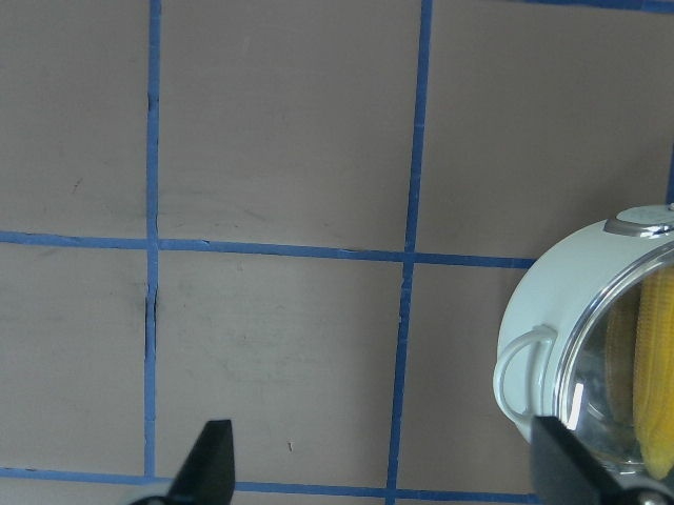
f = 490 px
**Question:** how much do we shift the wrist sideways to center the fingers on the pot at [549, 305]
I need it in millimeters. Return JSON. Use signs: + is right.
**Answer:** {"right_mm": 145}

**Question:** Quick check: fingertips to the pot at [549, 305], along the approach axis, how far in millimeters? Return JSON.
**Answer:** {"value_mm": 207}

